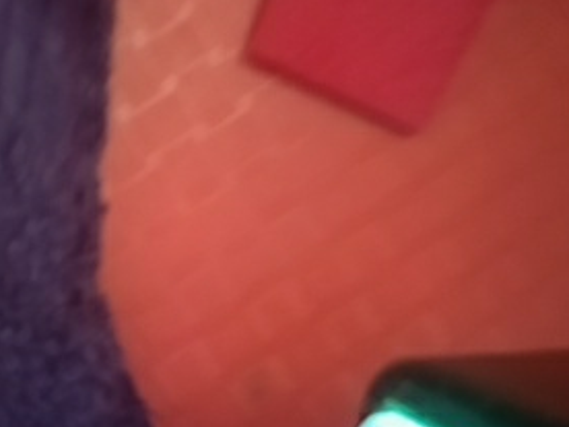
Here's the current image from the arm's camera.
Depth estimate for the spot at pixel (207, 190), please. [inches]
3.9 inches.
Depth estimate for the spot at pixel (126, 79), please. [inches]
3.8 inches.
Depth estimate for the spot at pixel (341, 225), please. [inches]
4.2 inches.
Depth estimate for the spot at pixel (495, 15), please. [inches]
4.7 inches.
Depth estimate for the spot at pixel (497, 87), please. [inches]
4.7 inches.
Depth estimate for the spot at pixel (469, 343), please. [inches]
4.4 inches.
